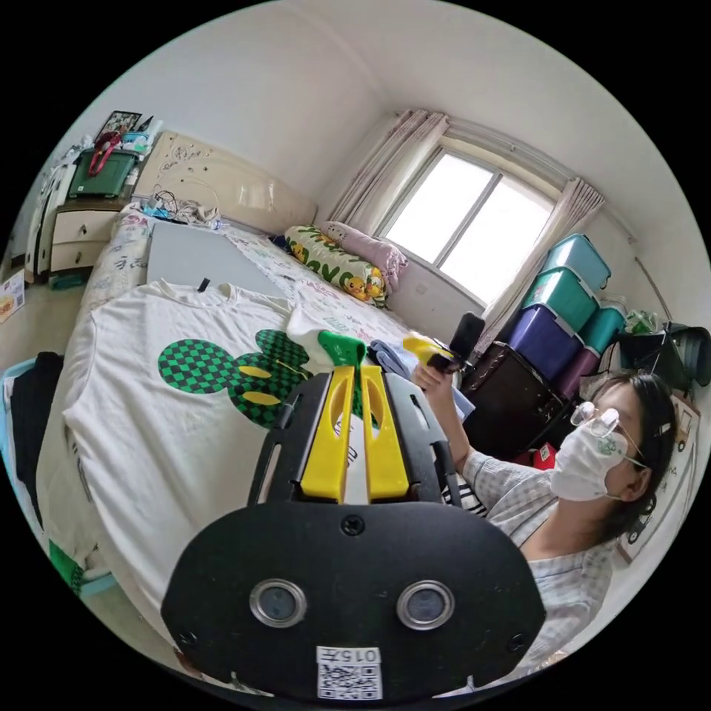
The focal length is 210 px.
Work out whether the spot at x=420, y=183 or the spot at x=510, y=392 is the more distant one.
The spot at x=420, y=183.
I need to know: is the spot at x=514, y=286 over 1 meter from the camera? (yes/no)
Yes.
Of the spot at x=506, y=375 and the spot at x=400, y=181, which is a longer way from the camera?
The spot at x=400, y=181.
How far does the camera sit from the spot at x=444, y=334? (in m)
About 2.61 meters.
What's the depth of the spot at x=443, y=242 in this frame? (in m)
About 2.71 meters.
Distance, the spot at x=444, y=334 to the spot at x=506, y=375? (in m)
About 1.17 meters.
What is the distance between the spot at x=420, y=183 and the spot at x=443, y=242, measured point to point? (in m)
About 1.22 meters.
